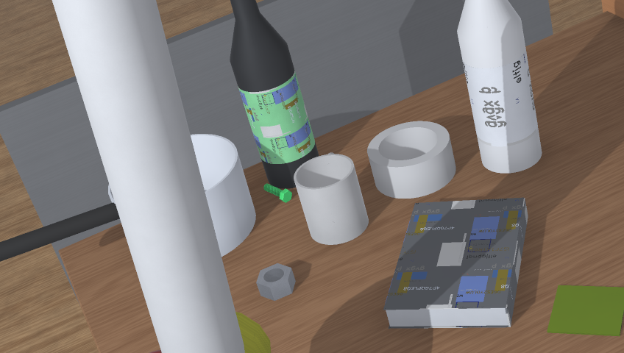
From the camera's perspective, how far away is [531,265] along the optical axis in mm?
1195

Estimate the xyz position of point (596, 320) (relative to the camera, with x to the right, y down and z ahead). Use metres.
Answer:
(0.286, 0.145, 1.095)

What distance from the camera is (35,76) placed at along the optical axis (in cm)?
431.2

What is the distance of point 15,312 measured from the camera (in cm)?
297.5

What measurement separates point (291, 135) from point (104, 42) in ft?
2.177

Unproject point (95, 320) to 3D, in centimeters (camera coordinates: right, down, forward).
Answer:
(-26.0, 17.3, 130.7)

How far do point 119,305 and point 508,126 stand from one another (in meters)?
0.519

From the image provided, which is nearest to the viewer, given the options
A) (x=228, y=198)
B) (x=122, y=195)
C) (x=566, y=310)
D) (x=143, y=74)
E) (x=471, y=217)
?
(x=143, y=74)

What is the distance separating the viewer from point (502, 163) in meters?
1.347

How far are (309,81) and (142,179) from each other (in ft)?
3.075

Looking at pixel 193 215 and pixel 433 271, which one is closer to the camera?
pixel 193 215

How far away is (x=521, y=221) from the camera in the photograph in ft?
4.010

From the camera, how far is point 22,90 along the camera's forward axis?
4.229 meters

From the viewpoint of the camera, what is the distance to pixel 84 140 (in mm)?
1626

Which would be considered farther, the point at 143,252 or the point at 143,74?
the point at 143,252

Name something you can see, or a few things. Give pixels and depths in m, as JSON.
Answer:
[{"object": "nut", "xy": [276, 282], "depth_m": 1.248}]

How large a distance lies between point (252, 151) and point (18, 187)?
6.623 ft

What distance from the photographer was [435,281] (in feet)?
3.835
